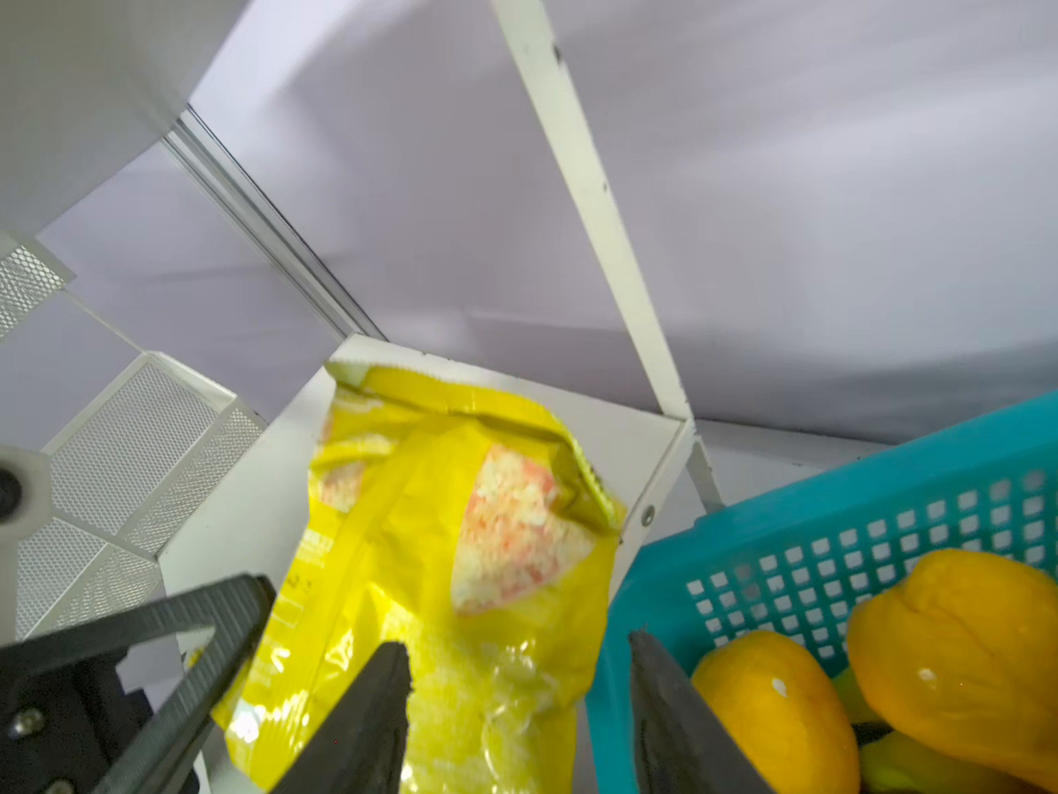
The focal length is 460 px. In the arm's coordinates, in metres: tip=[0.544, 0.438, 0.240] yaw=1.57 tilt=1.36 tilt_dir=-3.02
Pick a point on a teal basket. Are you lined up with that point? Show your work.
Teal basket: at (859, 489)
Where the gripper would land if it went straight down: (517, 668)
Offset right in the image ≈ 0.098 m
Offset up in the image ≈ 0.071 m
Image right, in the arm's axes = (cos(yaw), sin(yaw)) = (cos(1.57), sin(1.57)) = (0.001, 1.000)
Image up, in the arm's axes = (-sin(yaw), cos(yaw)) = (-1.000, 0.001)
Move = offset right × image right + offset up × image up = 0.098 × (0.001, 1.000) + 0.071 × (-1.000, 0.001) = (-0.071, 0.098) m
Target = tip + move = (0.544, 0.438) + (-0.071, 0.098) = (0.473, 0.536) m
Length of the move = √((-0.071)² + 0.098²) = 0.121 m
Lined up (within 0.02 m)? 0.121 ≥ 0.02, so no
